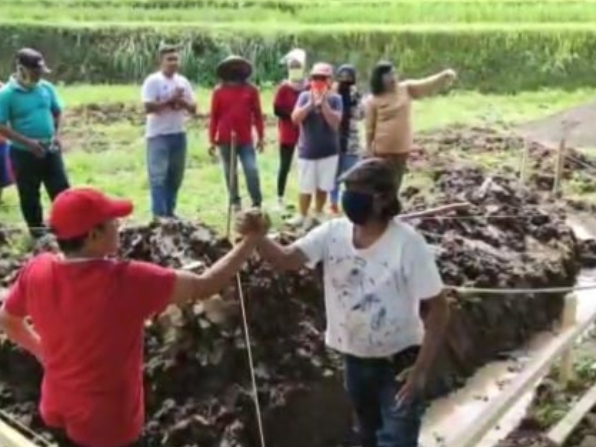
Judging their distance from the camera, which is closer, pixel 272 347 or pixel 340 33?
pixel 272 347

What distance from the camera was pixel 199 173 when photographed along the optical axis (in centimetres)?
1144

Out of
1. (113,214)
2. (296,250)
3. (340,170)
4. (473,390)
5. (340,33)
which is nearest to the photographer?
(113,214)

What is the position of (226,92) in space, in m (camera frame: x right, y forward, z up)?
(-0.56, 7.94, 1.03)

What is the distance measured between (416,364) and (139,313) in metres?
1.06

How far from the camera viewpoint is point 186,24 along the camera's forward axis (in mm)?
21162

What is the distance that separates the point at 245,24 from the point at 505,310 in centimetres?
1502

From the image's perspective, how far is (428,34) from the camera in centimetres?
1969

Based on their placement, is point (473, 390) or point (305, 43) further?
point (305, 43)

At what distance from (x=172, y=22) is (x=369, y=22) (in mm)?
4272

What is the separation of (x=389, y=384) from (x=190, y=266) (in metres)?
2.08

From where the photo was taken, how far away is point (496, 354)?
7.04 m

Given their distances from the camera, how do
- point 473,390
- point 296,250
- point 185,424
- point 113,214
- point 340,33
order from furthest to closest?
point 340,33 → point 473,390 → point 185,424 → point 296,250 → point 113,214

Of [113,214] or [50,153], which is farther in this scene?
[50,153]

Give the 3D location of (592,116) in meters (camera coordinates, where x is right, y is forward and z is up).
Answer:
(4.28, 15.01, 1.56)

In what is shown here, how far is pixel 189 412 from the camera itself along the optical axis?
5.30 meters

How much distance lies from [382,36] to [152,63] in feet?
15.1

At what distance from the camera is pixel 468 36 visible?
19584 millimetres

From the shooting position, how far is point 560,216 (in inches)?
370

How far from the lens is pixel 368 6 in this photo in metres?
23.3

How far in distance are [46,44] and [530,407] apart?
55.9 feet

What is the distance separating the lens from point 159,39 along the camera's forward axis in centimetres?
2049

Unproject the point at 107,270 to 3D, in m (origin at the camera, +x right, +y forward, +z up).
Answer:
(-0.60, 3.17, -0.15)
